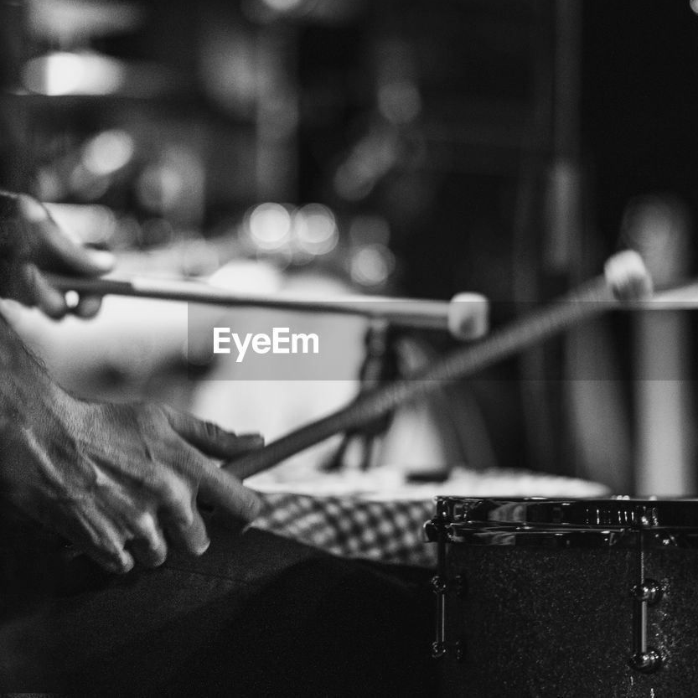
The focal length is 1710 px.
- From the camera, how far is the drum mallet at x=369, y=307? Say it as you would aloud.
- one hundred twelve centimetres
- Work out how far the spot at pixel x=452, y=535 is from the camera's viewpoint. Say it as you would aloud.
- seventy-nine centimetres
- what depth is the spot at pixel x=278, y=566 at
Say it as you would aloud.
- eighty-one centimetres
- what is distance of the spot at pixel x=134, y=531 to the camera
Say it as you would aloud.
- seventy-five centimetres
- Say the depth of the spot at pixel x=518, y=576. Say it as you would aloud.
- seventy-seven centimetres
